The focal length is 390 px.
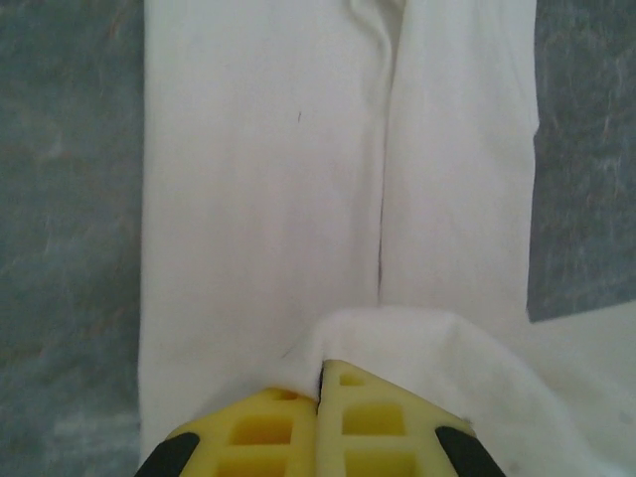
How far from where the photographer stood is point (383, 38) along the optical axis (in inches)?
8.20

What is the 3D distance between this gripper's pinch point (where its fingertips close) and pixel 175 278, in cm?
10.5

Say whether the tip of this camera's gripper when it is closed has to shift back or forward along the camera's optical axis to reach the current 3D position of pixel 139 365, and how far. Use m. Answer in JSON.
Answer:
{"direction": "forward", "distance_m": 0.079}

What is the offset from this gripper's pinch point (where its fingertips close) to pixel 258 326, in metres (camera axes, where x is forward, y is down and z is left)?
(0.098, 0.008, 0.028)

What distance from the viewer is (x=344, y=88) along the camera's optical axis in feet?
0.661

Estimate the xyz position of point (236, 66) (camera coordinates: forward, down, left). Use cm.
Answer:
(18.0, -8.0, 3.6)

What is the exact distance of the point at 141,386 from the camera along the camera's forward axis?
0.569ft

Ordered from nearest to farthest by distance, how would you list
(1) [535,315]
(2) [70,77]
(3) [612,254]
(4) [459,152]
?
(2) [70,77], (4) [459,152], (1) [535,315], (3) [612,254]

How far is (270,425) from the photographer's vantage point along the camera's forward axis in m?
0.072

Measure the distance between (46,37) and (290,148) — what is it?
0.108 meters

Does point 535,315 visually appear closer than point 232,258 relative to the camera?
No

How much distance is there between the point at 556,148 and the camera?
26.5cm

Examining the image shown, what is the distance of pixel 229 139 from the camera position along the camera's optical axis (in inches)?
7.12

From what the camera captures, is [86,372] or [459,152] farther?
[459,152]

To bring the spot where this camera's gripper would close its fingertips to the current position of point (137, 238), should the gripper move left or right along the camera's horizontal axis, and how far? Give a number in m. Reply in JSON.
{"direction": "left", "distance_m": 0.077}

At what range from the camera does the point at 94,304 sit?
0.538 ft

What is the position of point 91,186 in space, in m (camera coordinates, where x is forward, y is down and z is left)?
(0.161, -0.022, 0.092)

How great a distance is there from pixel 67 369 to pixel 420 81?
0.225 m

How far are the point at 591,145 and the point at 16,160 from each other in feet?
1.125

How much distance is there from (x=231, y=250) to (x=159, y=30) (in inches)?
3.97

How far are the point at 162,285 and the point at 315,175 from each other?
90 mm

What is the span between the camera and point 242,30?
0.590ft

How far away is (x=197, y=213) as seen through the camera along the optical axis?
17.8cm

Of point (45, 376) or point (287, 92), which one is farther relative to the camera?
point (287, 92)

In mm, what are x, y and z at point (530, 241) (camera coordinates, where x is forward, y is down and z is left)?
(260, 2, -145)

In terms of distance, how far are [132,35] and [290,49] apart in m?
0.070

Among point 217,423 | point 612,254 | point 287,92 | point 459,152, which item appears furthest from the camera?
point 612,254
